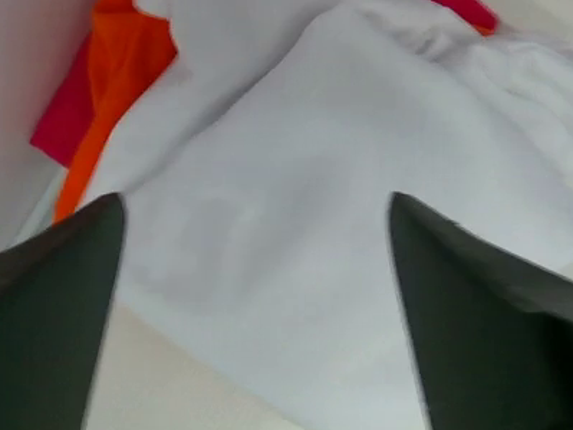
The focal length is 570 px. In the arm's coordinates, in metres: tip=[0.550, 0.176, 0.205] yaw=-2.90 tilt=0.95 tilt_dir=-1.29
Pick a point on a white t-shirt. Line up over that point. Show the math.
White t-shirt: at (359, 176)
Spot straight below the gripper: (273, 194)
Gap right in the image ≈ 0.038 m
Gap up in the image ≈ 0.008 m
Image right, in the arm's axes = (cos(yaw), sin(yaw)) = (cos(-2.90), sin(-2.90)) = (-0.971, -0.239)
Image up, in the arm's axes = (-sin(yaw), cos(yaw)) = (0.239, -0.971)
Move = gap right * image right + gap up * image up = 0.038 * (-0.971, -0.239) + 0.008 * (0.239, -0.971) = (-0.035, -0.017) m
Goal = tip + move = (0.550, 0.176) + (-0.035, -0.017) = (0.515, 0.159) m
Length of the move = sqrt((-0.035)^2 + (-0.017)^2) = 0.039 m
Lined up to begin with (within 0.02 m)? 0.039 >= 0.02, so no
